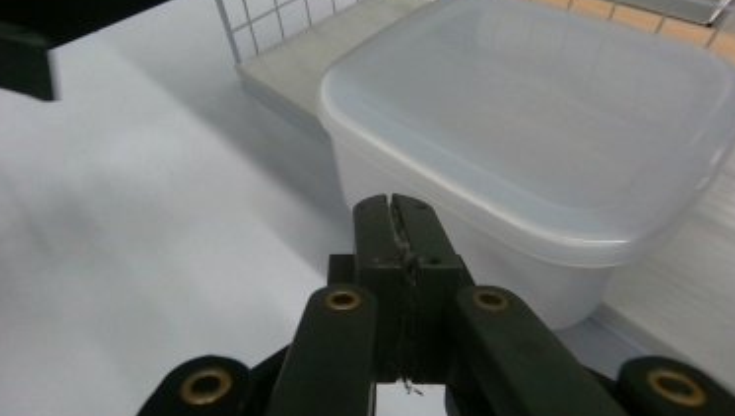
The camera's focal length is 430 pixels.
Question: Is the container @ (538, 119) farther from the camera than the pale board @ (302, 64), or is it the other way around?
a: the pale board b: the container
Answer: a

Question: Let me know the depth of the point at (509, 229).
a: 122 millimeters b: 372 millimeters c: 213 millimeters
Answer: a

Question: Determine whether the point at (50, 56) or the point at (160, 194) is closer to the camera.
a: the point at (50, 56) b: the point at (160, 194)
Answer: a

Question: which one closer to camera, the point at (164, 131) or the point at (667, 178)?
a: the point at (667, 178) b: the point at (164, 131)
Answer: a

